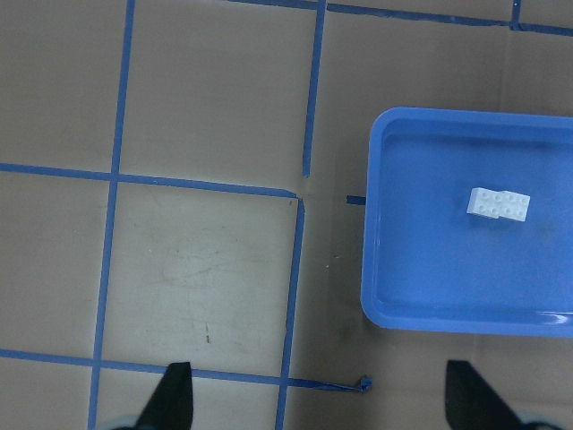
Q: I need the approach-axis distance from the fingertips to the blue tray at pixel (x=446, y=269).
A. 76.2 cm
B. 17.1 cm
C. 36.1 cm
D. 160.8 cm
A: C
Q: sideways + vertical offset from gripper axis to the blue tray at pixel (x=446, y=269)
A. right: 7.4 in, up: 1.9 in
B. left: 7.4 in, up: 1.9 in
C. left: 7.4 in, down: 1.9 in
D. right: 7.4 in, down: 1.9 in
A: D
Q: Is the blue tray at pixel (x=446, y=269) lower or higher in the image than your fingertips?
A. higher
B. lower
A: A
